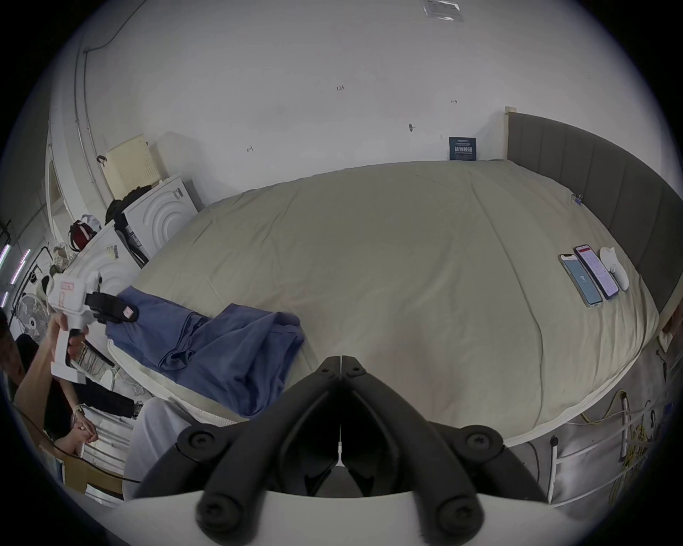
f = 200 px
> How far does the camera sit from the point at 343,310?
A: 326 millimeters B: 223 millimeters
A
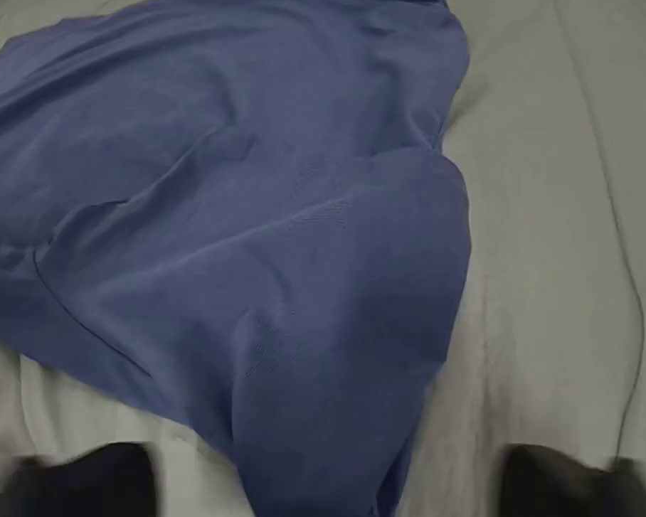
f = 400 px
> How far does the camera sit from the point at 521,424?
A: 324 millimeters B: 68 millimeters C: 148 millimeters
C
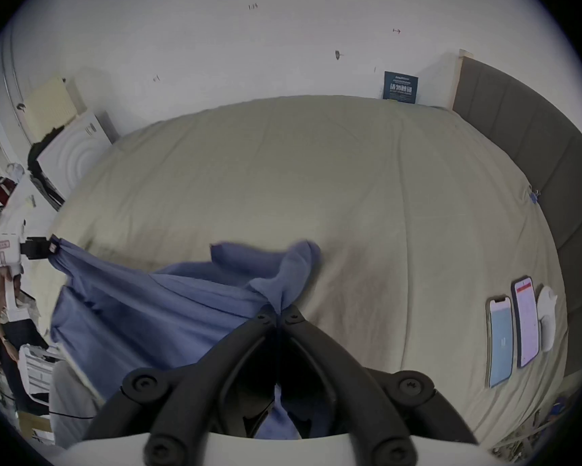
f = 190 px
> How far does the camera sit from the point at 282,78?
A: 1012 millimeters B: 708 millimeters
B
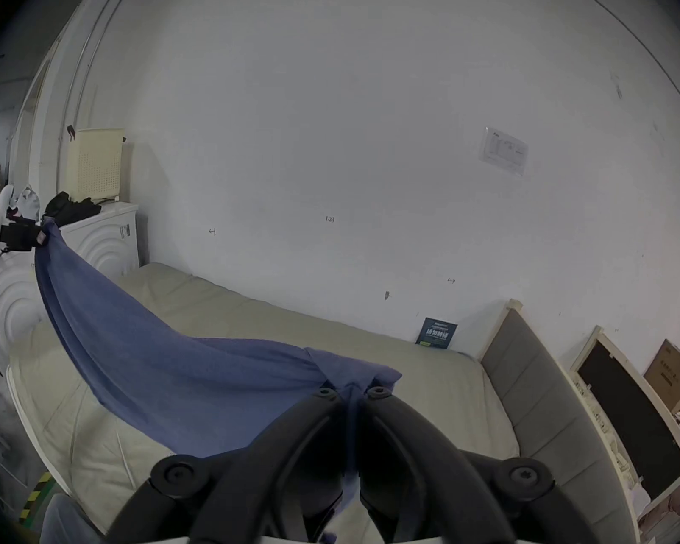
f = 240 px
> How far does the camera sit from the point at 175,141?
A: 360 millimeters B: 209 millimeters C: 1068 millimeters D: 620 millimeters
C
